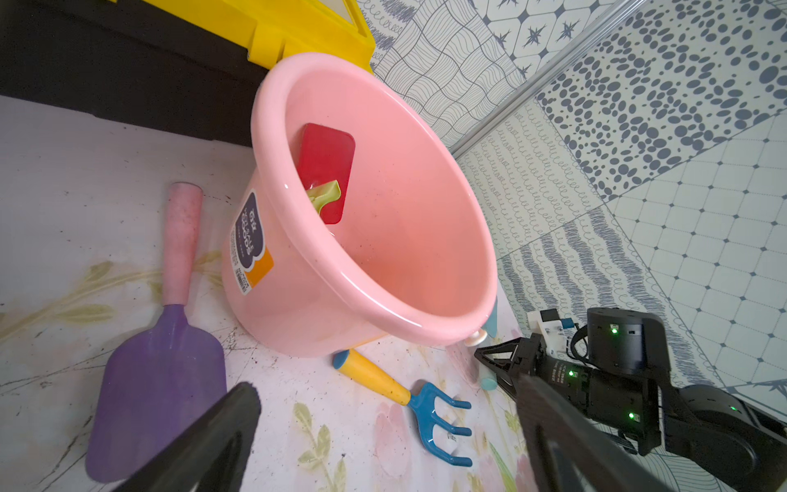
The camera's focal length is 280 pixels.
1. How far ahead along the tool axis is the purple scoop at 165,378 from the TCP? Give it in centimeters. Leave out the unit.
7.5
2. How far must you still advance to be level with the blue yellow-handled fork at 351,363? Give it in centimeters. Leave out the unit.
14.1
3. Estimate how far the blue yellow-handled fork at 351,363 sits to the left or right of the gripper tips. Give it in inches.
1.5 to the left
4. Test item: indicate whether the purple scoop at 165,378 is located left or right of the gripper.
left
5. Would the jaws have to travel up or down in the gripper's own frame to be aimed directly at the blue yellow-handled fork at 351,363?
down
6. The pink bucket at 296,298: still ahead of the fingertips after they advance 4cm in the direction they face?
yes
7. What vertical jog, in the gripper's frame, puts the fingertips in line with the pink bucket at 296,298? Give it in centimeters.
2.1 down
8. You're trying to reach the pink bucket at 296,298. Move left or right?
left
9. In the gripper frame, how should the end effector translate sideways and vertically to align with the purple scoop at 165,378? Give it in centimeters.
16.3 to the left and 8.8 down
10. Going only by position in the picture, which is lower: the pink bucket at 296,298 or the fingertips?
the fingertips
